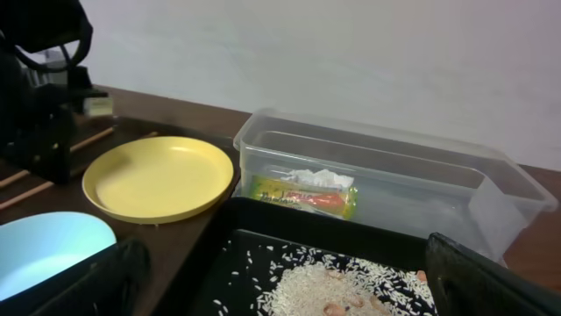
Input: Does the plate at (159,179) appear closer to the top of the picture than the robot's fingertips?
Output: Yes.
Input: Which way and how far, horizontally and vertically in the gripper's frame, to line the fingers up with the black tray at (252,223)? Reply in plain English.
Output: To line the gripper up with the black tray at (252,223) in its own frame, it should move 1.2 inches to the left and 5.2 inches down.
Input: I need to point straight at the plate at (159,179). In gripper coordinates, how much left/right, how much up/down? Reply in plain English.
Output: To center the plate at (159,179) on the tool axis, the gripper moves 6.5 inches to the left and 4.6 inches down.
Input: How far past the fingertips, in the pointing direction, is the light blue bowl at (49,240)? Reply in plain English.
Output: Along the tool axis, the light blue bowl at (49,240) sits beyond the tool tip by 5.1 inches.
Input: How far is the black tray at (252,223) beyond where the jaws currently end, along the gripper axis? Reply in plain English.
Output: In the gripper's forward direction, the gap from the tips to the black tray at (252,223) measures 7.5 inches.
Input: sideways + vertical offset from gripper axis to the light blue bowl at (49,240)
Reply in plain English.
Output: Aligning the claw with the light blue bowl at (49,240) in gripper coordinates takes 8.3 inches to the left and 4.2 inches down.
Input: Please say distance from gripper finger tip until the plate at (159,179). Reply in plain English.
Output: The Euclidean distance from the gripper fingertips to the plate at (159,179) is 13.1 inches.
